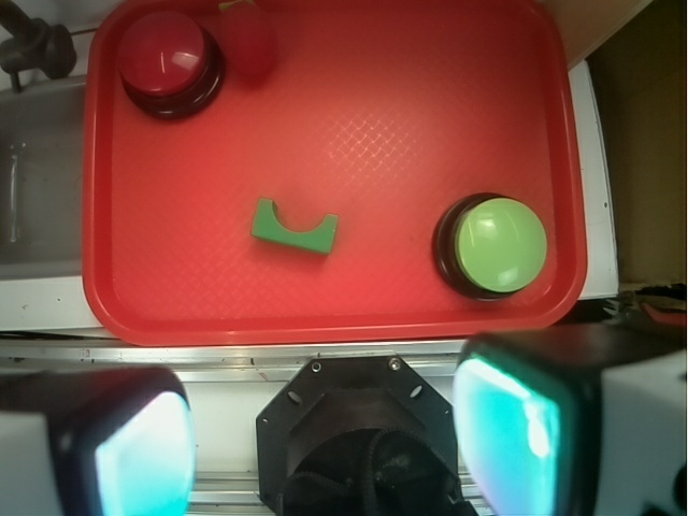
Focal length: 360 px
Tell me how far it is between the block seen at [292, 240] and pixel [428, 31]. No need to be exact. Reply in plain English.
It comes to 22 cm.
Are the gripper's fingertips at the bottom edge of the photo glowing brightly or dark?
Glowing brightly
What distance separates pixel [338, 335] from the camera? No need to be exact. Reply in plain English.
29 cm.
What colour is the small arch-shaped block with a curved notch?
Green
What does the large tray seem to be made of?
The tray seems to be made of plastic.
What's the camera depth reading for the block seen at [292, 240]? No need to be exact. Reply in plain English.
Looks like 27 cm.
